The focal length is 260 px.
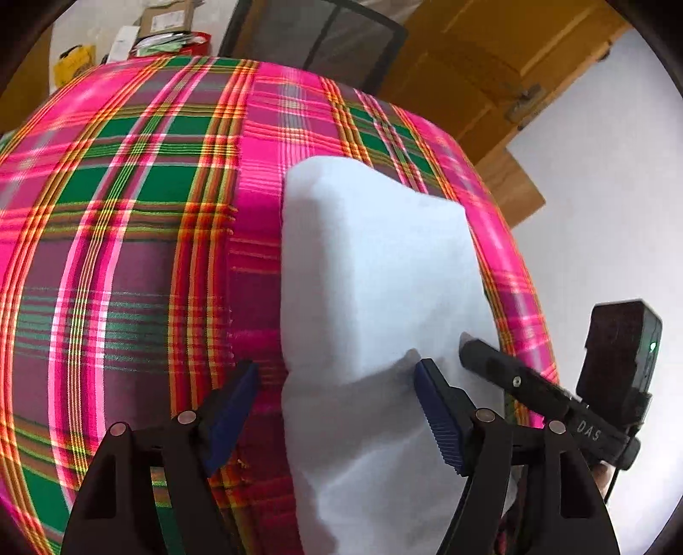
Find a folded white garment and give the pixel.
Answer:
(375, 290)

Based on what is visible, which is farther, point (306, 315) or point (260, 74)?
point (260, 74)

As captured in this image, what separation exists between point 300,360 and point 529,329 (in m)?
0.278

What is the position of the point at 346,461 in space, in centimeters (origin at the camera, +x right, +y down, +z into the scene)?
(0.3, 7.8, 10.3)

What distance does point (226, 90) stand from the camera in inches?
8.14

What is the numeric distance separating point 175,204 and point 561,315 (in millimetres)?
1055

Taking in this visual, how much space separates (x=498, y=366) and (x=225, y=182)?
0.201m

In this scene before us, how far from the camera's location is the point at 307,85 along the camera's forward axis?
0.922 feet

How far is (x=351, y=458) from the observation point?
0.105 metres

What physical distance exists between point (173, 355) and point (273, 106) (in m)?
0.257

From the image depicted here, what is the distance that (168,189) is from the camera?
0.132 meters

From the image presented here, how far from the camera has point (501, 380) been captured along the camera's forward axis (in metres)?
0.121

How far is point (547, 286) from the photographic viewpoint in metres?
0.737

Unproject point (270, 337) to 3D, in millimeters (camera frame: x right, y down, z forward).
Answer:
(-33, 22, 125)

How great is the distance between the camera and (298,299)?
0.429 ft

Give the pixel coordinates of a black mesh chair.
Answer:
(324,42)

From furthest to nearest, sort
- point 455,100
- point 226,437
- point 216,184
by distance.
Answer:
point 455,100, point 216,184, point 226,437

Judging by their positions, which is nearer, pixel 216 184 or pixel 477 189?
pixel 216 184

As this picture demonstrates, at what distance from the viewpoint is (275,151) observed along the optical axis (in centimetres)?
18.7
